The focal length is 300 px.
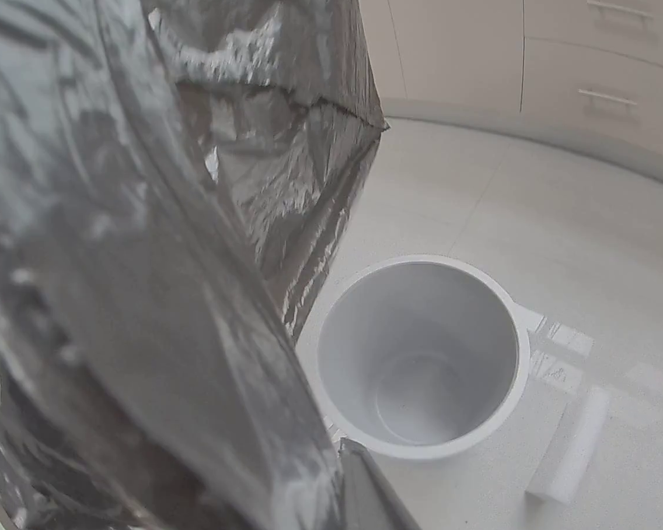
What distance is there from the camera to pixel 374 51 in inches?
33.99

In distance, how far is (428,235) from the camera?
70.6 cm

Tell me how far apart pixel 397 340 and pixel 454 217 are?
398mm

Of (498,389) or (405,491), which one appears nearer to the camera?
(498,389)

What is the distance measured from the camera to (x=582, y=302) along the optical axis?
48.5 centimetres

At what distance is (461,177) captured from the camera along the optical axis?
0.80 m

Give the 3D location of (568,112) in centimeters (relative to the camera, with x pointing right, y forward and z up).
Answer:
(61.9, 62.6, 41.0)

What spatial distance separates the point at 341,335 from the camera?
378 millimetres

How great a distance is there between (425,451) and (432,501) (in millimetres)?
260

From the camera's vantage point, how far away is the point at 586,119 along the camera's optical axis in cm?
59.9

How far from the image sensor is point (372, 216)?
2.633ft

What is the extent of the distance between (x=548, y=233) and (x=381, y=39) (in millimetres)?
744

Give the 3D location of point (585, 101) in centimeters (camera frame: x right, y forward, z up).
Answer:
(63.6, 57.0, 42.2)

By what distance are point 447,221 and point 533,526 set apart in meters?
0.64

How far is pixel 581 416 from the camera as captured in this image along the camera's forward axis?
30.8cm

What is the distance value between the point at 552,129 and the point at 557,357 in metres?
0.67

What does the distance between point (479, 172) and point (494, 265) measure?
329 mm

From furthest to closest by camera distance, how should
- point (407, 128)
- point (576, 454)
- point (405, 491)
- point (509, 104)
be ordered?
point (407, 128)
point (509, 104)
point (405, 491)
point (576, 454)

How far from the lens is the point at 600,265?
51.4cm

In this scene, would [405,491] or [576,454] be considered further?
[405,491]

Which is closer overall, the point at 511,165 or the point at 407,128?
the point at 511,165

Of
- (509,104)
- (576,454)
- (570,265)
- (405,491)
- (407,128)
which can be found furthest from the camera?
(407,128)

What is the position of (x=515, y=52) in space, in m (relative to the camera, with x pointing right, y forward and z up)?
(0.465, 0.607, 0.547)
